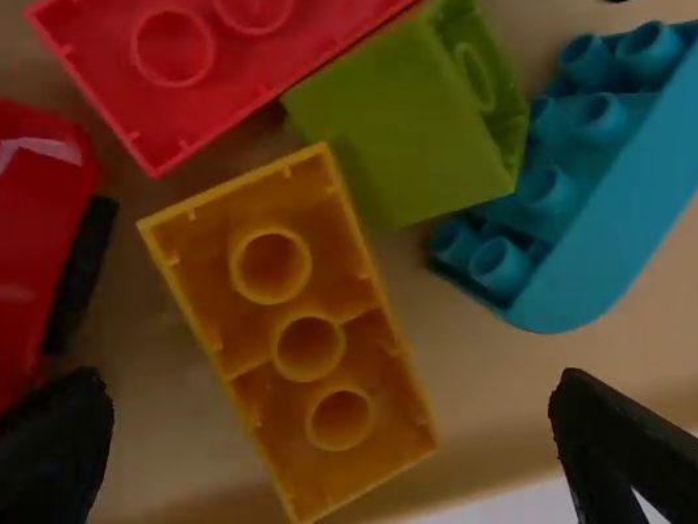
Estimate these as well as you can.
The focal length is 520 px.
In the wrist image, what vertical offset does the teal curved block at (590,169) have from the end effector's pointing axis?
Up by 40 mm
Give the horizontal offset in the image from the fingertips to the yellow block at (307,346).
Left by 4 mm
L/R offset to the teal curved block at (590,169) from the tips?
Right by 46 mm
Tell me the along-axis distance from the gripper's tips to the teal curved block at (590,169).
14 mm
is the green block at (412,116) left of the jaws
No
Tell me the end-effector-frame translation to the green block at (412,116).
Right by 14 mm, up by 50 mm, forward by 11 mm
